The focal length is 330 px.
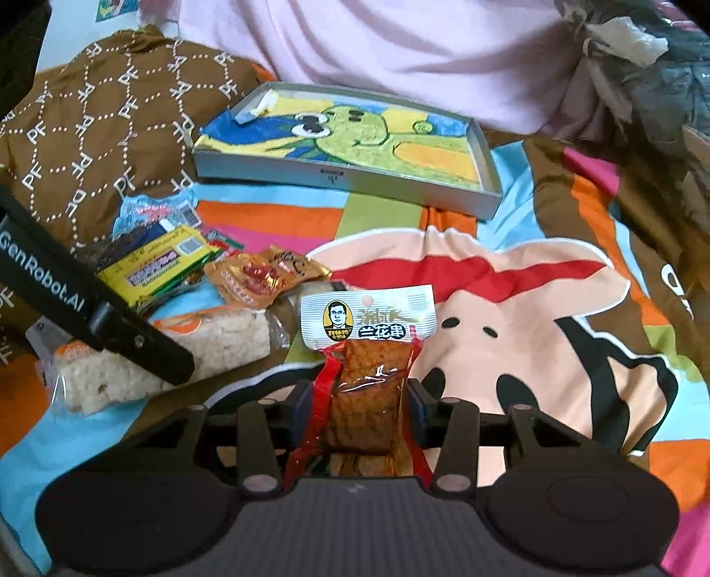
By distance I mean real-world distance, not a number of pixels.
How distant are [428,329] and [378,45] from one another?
20.50 inches

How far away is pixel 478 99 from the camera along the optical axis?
45.2cm

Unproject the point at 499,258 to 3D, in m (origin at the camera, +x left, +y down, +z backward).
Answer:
(-0.147, -0.052, -0.318)

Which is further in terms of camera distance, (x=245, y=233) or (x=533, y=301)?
(x=245, y=233)

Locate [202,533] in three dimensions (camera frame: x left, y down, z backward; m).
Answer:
(0.025, 0.036, -0.039)

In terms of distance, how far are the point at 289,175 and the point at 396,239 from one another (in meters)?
0.13

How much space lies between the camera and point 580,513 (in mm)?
39

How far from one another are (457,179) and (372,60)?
0.28 meters

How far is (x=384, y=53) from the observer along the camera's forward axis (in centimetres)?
42.9

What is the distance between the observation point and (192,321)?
15.7 cm

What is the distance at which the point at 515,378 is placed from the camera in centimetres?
20.1

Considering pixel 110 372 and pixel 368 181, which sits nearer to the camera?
pixel 110 372

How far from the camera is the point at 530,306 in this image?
0.25m

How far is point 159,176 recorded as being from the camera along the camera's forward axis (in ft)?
1.02

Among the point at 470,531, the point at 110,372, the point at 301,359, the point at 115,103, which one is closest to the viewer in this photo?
the point at 470,531

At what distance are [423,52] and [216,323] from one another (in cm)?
54.0

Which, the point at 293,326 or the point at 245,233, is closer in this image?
the point at 293,326

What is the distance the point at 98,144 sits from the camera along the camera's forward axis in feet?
0.91

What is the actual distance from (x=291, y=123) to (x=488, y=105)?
1.082 feet

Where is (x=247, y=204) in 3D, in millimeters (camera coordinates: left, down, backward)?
(116, -110, -322)

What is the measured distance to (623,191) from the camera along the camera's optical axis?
0.31 metres

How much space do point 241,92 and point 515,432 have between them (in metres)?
0.50

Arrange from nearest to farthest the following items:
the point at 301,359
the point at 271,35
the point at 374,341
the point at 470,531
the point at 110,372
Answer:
the point at 470,531 < the point at 110,372 < the point at 374,341 < the point at 301,359 < the point at 271,35
